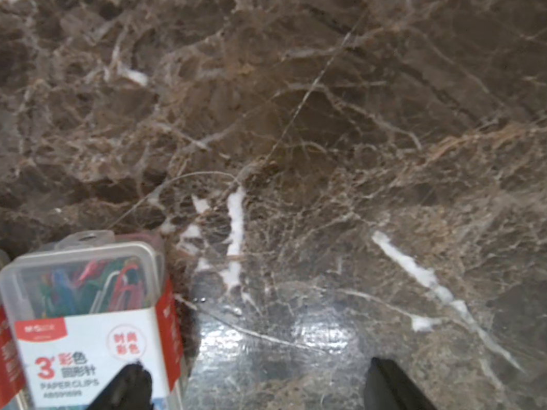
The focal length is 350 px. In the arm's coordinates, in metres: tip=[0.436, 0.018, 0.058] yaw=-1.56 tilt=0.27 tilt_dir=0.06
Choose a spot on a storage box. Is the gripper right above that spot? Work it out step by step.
Storage box: pixel (85, 292)
Spot straight below the gripper: (262, 293)
Offset right in the image ≈ -0.060 m
Offset up in the image ≈ 0.011 m
Image right, in the arm's axes = (cos(yaw), sin(yaw)) = (cos(-1.56), sin(-1.56)) = (0.011, -1.000)
Image up, in the arm's axes = (-sin(yaw), cos(yaw)) = (1.000, 0.011)
Move = offset right × image right + offset up × image up = -0.060 × (0.011, -1.000) + 0.011 × (1.000, 0.011) = (0.010, 0.060) m
Goal = tip + move = (0.436, 0.018) + (0.010, 0.060) = (0.446, 0.078) m
Distance to move = √(0.010² + 0.060²) = 0.061 m
Lined up (within 0.02 m)? 0.061 ≥ 0.02, so no
